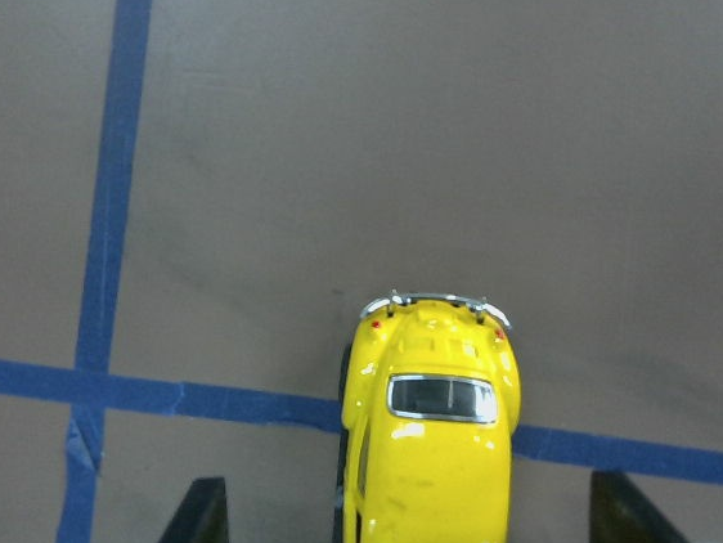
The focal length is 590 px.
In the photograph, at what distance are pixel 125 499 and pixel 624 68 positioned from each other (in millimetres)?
193

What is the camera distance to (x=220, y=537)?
140mm

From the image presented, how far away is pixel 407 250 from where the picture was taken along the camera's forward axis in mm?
173

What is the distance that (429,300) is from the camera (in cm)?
17.2

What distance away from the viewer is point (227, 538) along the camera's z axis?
14.7 centimetres

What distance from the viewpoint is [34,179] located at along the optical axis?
17.1cm

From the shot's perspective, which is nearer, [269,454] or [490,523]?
[490,523]

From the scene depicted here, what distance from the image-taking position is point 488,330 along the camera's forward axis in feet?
0.498

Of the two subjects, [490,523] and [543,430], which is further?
[543,430]

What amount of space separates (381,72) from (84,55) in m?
0.085

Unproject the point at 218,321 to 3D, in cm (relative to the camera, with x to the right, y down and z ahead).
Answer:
(-4.2, 1.4, 17.4)

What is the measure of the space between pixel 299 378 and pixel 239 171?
0.063m

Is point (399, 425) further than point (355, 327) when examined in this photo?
No

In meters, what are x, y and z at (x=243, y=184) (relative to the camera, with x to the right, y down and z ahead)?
(-0.034, -0.025, 0.172)

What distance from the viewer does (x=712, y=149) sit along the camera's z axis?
0.565 ft

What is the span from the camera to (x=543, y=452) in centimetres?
17.6

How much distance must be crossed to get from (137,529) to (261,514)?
1.46 inches

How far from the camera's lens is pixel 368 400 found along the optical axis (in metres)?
0.146

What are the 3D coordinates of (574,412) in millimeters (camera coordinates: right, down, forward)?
(63, 42, 176)

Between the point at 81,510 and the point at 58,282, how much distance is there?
68 millimetres

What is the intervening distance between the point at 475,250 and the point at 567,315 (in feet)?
0.110
